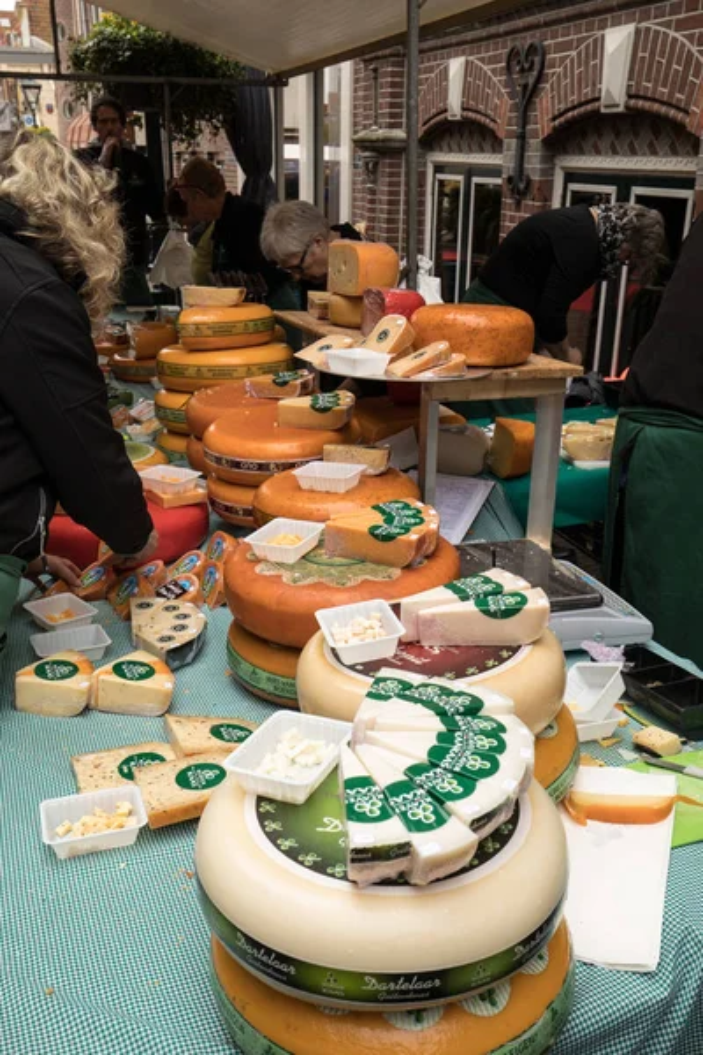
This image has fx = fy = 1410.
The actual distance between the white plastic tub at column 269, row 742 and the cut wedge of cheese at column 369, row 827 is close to 0.22 meters.
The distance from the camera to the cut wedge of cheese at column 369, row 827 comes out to 1.25 meters.
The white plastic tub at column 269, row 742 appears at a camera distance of 1.45 meters.
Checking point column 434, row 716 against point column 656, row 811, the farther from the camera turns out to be point column 656, row 811.
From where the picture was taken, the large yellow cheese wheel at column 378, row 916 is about 1.26 meters away.
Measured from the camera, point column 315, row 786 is 1.38 meters away.
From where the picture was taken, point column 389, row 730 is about 1.40 meters away.
